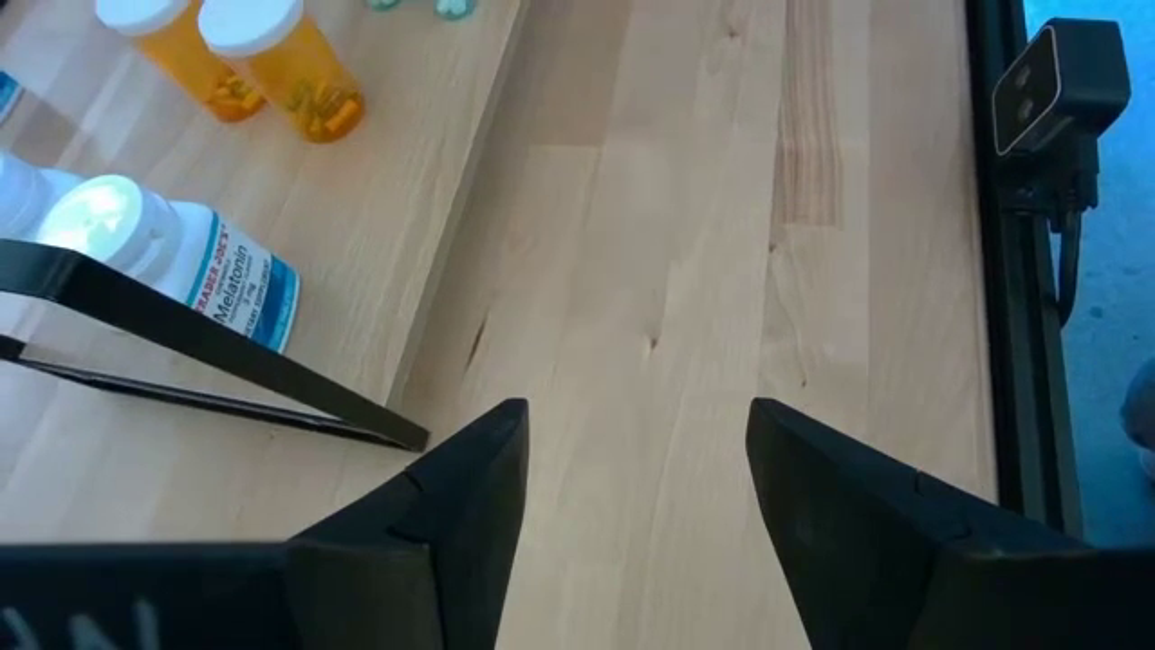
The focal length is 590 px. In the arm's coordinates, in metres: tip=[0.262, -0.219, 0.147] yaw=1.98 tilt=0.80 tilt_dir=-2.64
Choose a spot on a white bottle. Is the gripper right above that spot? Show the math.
White bottle: pixel (163, 241)
Spot straight below the gripper: (644, 532)
Error right in the picture ≈ -0.158 m
Error up in the picture ≈ 0.084 m
Picture right, in the arm's axes = (cos(yaw), sin(yaw)) = (cos(1.98), sin(1.98)) = (-0.398, 0.917)
Picture up, in the arm's axes = (-sin(yaw), cos(yaw)) = (-0.917, -0.398)
Move = error right × picture right + error up × picture up = -0.158 × (-0.398, 0.917) + 0.084 × (-0.917, -0.398) = (-0.014, -0.178) m
New position = tip + move = (0.262, -0.219) + (-0.014, -0.178) = (0.248, -0.397) m
Length of the move = √((-0.014)² + (-0.178)²) = 0.179 m
Lined up (within 0.02 m)? 0.179 ≥ 0.02, so no
